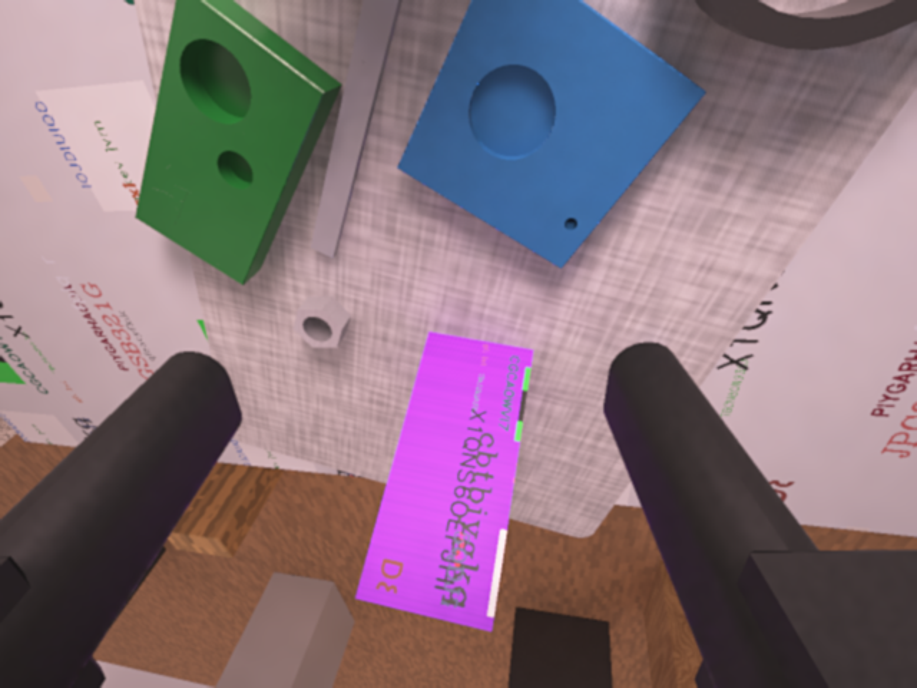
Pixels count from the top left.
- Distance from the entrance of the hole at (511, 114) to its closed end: 0.5 cm
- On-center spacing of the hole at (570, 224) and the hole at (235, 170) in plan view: 14.6 cm
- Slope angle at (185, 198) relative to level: 0 degrees
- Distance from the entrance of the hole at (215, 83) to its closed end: 1.1 cm
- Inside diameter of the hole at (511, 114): 3.2 cm
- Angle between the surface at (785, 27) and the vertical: 90 degrees
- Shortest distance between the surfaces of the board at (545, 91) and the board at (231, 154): 3.4 cm
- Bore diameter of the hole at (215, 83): 2.9 cm
